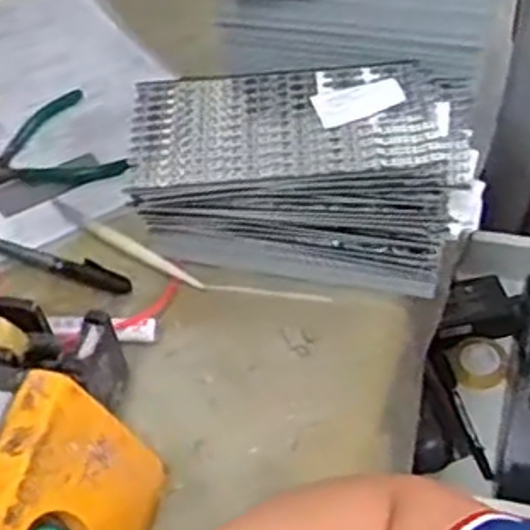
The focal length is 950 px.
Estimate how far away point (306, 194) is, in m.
0.603
